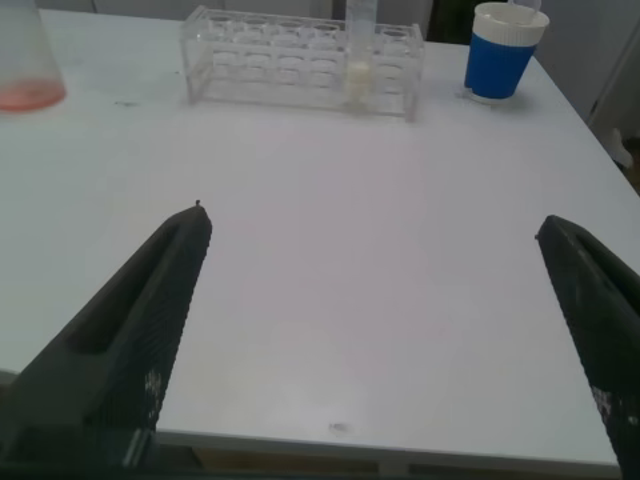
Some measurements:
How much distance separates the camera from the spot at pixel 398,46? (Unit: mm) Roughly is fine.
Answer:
about 442mm
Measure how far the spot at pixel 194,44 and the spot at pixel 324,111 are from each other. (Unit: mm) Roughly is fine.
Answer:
about 148mm
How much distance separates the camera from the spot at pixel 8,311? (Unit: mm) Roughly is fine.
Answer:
about 266mm
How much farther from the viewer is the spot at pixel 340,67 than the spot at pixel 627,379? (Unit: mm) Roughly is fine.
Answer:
about 367mm
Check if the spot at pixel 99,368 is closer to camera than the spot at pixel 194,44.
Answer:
yes
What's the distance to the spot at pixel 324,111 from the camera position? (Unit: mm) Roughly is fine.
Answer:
about 459mm
